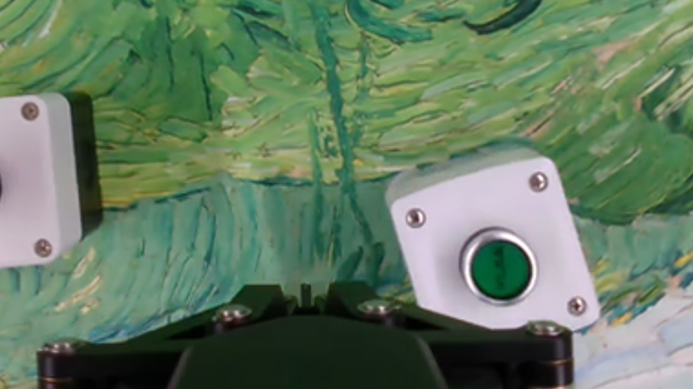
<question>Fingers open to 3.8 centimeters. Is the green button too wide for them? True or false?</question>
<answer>false</answer>
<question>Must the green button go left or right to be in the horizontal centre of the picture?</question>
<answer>left</answer>
